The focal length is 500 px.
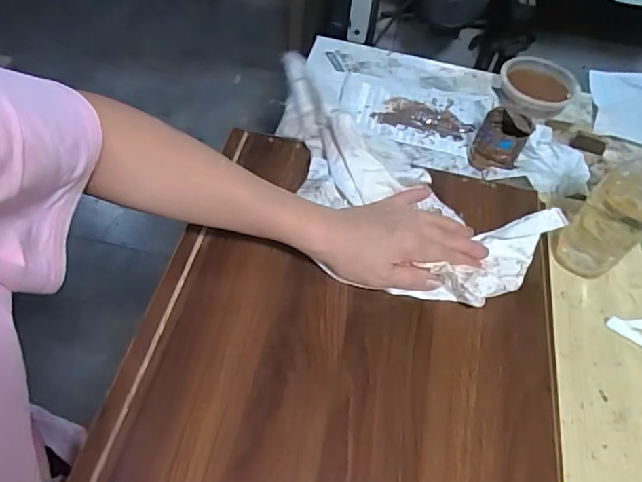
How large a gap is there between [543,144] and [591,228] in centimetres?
21.0

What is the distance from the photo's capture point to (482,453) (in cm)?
38.9

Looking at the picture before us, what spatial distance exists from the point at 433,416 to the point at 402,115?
20.84 inches

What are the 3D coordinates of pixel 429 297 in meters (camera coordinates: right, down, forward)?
(0.101, 0.052, 0.466)

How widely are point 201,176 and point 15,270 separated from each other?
152 mm

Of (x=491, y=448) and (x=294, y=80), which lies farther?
(x=294, y=80)

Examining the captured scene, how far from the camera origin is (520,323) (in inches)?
17.71

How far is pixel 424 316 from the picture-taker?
458mm

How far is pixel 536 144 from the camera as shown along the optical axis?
73.0 cm

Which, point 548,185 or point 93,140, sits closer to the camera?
point 93,140

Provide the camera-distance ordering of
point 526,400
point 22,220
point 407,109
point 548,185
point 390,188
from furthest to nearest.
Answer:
point 407,109 > point 548,185 > point 390,188 > point 526,400 > point 22,220

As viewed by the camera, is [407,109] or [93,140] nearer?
[93,140]

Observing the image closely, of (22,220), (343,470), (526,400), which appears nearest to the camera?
(22,220)

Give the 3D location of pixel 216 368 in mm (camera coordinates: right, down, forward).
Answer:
(-83, 102, 399)

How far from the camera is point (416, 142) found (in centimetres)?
76.7

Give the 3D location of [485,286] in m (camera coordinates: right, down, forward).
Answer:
(0.144, 0.040, 0.439)

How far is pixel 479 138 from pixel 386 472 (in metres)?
0.509

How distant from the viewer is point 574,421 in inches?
20.23

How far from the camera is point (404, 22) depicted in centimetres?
151.4

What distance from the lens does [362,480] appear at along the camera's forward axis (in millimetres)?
372

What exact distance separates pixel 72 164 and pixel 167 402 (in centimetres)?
18.6

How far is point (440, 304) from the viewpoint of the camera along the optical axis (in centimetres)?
46.3

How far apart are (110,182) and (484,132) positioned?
0.512m
